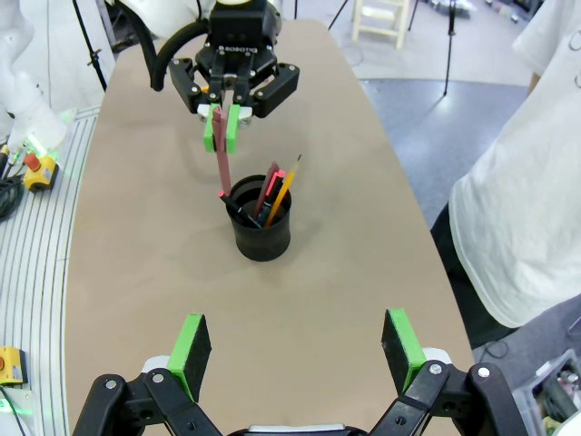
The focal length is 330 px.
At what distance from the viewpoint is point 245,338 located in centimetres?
42.4

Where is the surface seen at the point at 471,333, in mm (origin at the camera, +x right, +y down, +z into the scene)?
(412, 242, 649)

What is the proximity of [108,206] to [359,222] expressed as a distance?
0.433 meters

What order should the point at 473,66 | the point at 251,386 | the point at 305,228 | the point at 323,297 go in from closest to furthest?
the point at 251,386 → the point at 323,297 → the point at 305,228 → the point at 473,66

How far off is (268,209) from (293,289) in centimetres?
11.8

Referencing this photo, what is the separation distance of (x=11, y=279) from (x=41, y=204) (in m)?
0.210

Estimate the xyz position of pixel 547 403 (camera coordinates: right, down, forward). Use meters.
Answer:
(1.087, 0.746, 0.938)

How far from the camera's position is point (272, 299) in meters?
0.452

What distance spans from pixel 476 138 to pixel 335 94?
1.774 m

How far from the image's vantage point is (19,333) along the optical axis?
20.46 inches

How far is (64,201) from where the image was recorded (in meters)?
0.685

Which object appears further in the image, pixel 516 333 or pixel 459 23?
pixel 459 23

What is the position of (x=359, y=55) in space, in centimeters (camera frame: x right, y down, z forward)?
(55.4, -138.1, 237.5)

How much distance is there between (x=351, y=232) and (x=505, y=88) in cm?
285.0

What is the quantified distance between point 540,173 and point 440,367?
0.465 metres

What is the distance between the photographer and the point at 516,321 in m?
0.534

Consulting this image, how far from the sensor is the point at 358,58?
2350 mm

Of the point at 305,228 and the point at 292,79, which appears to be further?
the point at 305,228

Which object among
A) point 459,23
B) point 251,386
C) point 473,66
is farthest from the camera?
point 459,23

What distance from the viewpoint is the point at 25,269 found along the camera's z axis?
0.594m

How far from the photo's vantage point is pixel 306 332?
1.407ft

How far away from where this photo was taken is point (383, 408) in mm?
377
